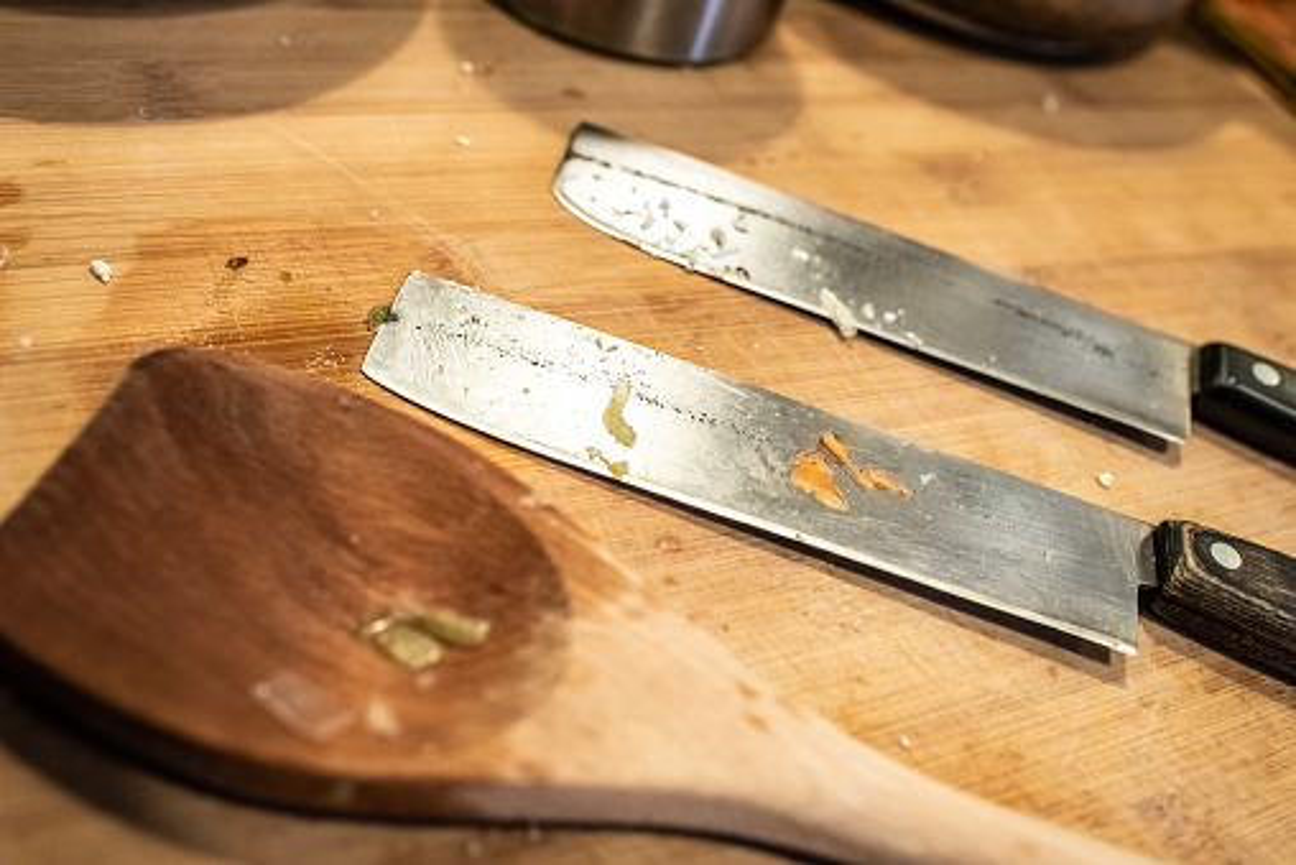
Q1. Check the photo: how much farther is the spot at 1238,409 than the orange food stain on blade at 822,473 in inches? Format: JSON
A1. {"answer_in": 1.8}

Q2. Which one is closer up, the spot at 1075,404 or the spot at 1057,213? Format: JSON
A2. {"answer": "spot at 1075,404"}

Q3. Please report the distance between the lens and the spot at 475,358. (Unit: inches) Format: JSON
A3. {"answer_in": 11.9}

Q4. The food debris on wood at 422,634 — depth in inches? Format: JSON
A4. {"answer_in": 10.5}

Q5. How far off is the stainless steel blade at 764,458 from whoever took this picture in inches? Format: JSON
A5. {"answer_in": 12.0}

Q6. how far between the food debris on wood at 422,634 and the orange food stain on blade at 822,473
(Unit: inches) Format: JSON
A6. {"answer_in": 3.5}

